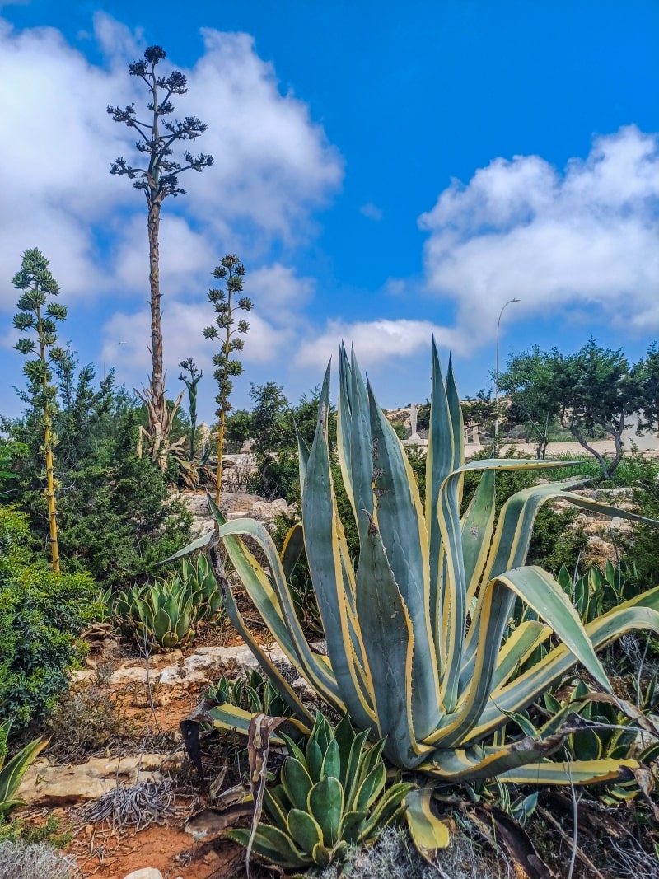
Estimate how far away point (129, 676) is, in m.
3.330
